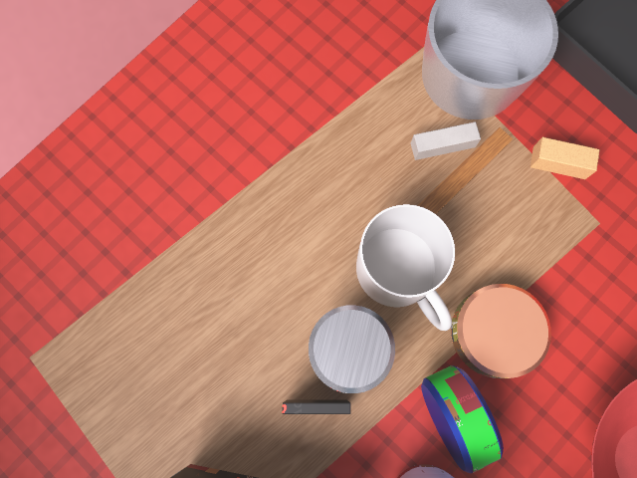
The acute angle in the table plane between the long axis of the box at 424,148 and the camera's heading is 79 deg.
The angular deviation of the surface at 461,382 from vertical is 46 deg.
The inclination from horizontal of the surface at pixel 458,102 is 84 deg.
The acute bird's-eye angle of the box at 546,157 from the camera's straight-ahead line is 75 deg.
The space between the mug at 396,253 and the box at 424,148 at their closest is 7.4 centimeters.
